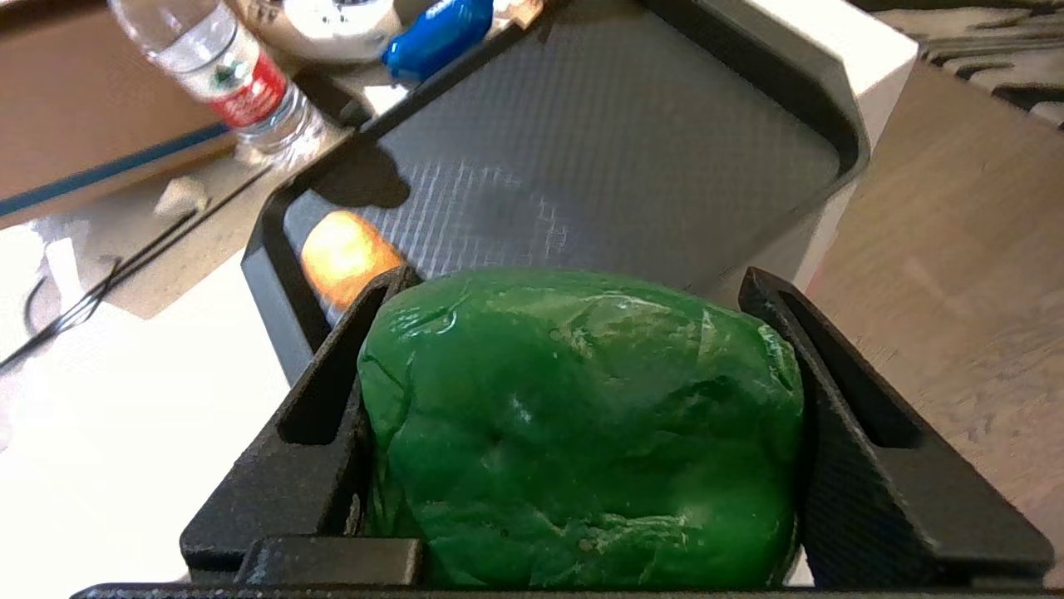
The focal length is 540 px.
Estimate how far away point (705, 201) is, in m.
0.38
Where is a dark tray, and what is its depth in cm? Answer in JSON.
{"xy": [637, 136], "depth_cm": 40.8}
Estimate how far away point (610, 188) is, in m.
0.40
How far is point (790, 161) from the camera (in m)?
0.38
